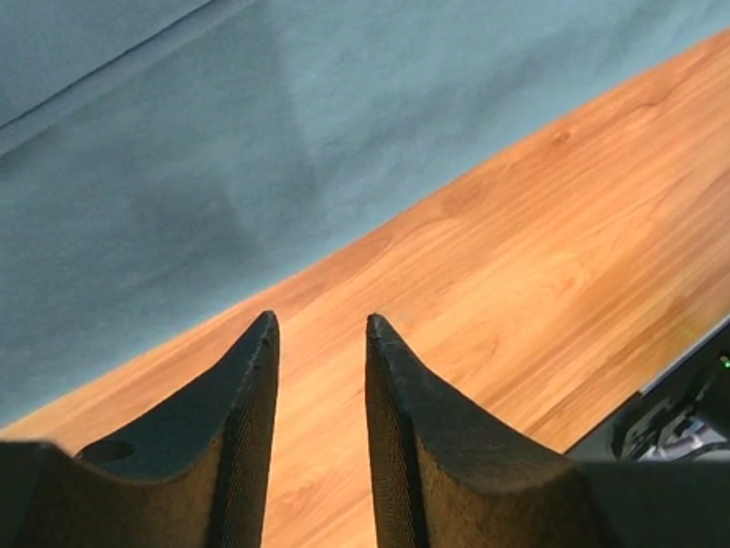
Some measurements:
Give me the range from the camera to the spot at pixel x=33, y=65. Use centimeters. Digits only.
11.2

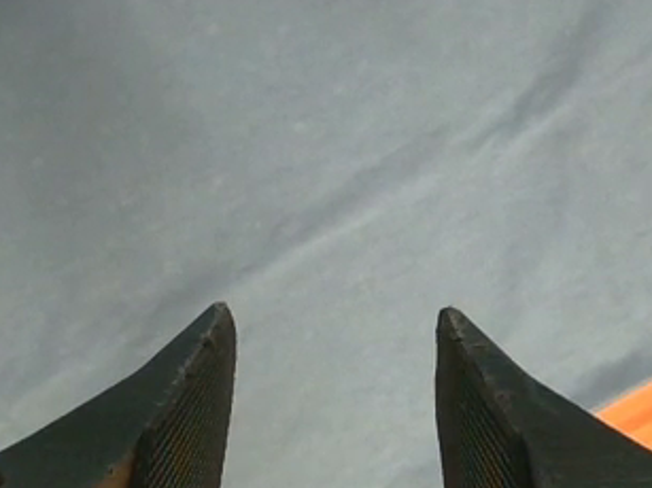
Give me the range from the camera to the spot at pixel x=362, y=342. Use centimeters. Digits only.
27.6

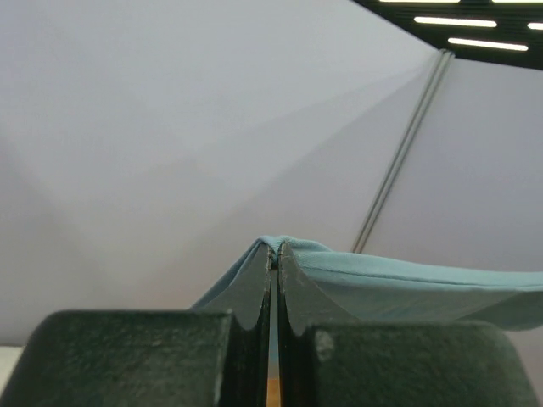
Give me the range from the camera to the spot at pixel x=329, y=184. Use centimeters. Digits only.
96.5

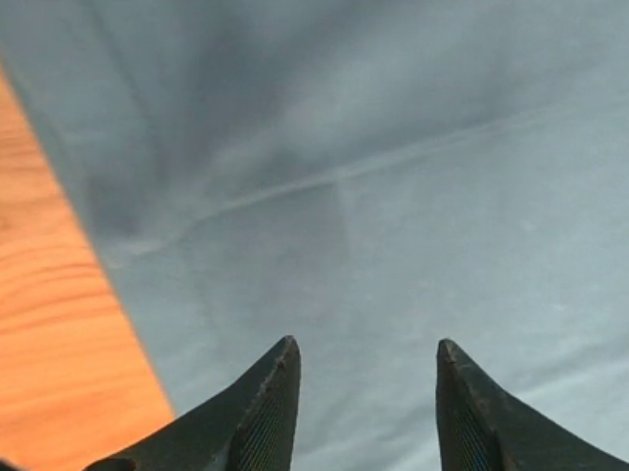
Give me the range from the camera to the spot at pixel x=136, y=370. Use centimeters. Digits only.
20.3

